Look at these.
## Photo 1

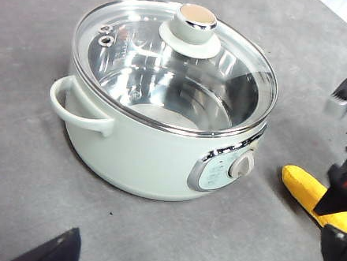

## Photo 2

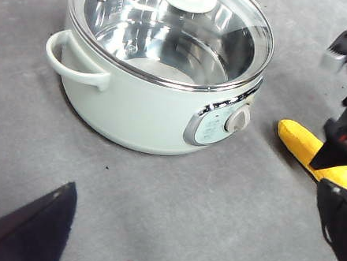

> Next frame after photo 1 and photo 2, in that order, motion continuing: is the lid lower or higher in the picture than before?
higher
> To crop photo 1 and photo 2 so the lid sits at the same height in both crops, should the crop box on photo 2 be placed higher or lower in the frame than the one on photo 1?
higher
